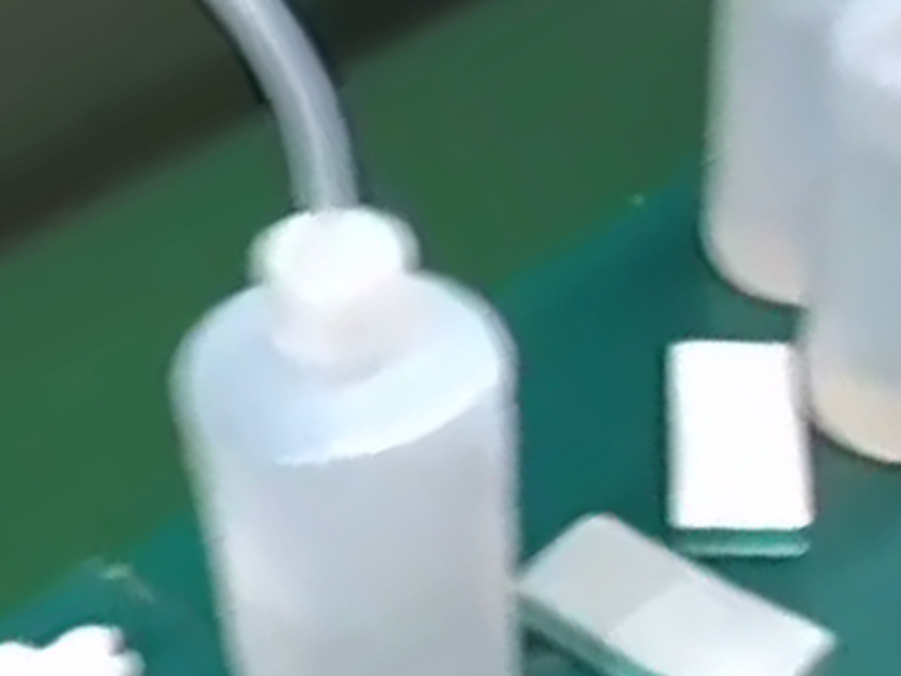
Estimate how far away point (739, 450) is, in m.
0.595
